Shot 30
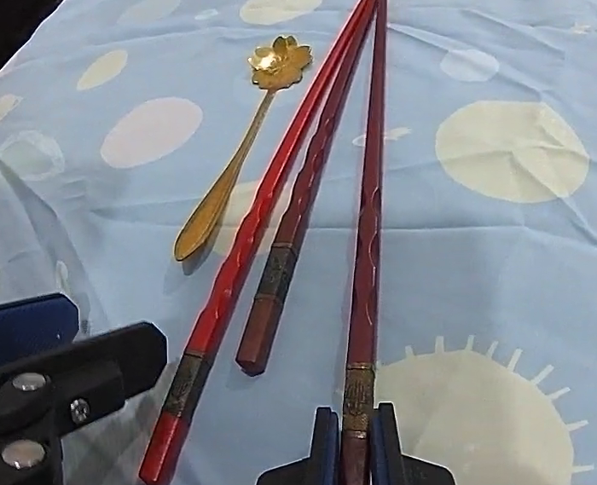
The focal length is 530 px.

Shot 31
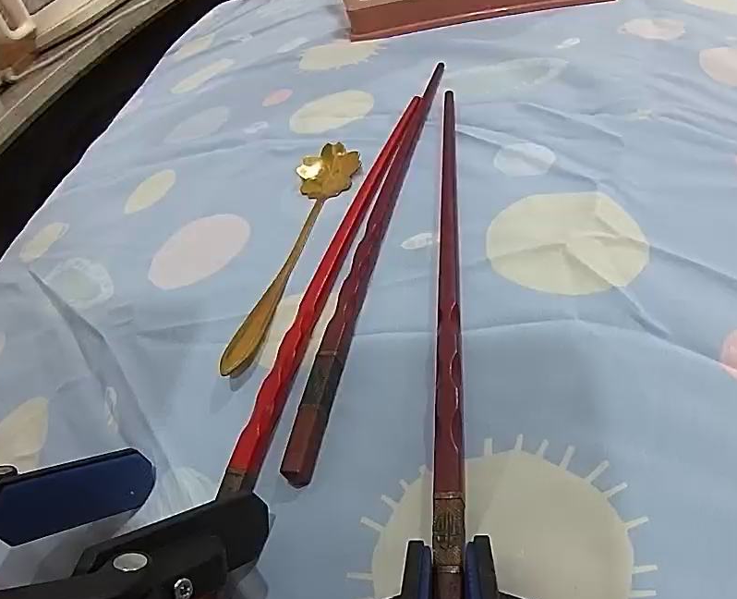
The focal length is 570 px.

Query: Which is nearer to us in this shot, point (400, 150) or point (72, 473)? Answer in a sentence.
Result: Point (72, 473) is closest.
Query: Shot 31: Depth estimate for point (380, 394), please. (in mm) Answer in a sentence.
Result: It's about 160 millimeters away.
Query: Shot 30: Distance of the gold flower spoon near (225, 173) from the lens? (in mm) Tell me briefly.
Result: Estimated at 197 millimeters.
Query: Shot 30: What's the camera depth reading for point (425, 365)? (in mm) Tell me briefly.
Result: 132 millimeters or so.
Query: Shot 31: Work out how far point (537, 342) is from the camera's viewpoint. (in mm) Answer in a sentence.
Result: That's 155 millimeters.
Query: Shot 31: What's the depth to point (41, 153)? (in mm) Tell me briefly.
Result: Close to 660 millimeters.
